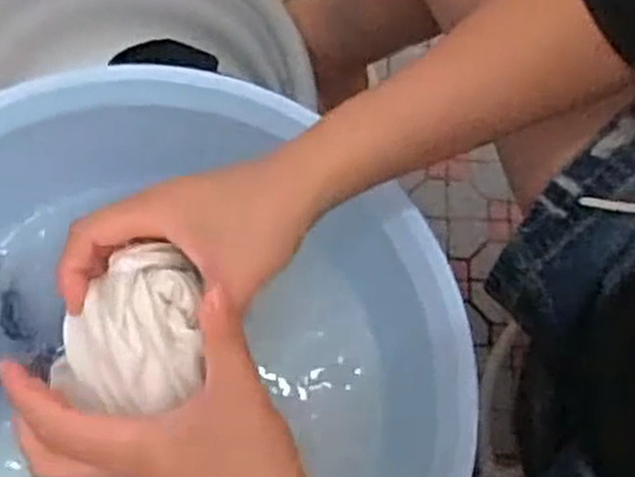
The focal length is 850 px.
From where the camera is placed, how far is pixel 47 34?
80.1 cm

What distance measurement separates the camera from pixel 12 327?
0.575 meters

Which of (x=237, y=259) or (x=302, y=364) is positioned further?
(x=302, y=364)

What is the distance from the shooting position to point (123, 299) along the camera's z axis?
38.9 cm

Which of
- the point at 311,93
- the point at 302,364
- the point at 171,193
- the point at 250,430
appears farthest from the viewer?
the point at 311,93

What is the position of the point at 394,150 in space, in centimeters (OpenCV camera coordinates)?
(3.7, -4.2, 40.9)

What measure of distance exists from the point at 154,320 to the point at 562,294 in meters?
0.274

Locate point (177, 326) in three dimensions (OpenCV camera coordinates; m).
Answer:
(-0.065, 0.041, 0.391)

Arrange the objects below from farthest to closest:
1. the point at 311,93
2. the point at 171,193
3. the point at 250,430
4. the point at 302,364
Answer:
the point at 311,93 → the point at 302,364 → the point at 171,193 → the point at 250,430

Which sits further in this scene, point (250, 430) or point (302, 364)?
point (302, 364)

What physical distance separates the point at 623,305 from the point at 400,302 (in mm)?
131

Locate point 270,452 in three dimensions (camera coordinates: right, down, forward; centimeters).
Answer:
(-2.1, 9.5, 36.8)

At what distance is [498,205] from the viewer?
83.9 centimetres

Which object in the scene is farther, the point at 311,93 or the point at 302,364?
the point at 311,93

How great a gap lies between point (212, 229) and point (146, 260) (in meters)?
0.034

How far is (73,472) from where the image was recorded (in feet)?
1.221

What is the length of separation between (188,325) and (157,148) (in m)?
0.246

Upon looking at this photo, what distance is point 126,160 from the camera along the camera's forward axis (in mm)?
611

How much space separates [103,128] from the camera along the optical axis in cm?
59.8

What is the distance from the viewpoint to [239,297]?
0.392 metres

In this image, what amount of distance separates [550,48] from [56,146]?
1.167ft

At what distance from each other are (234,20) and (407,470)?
1.566 ft

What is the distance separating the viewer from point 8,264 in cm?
59.9
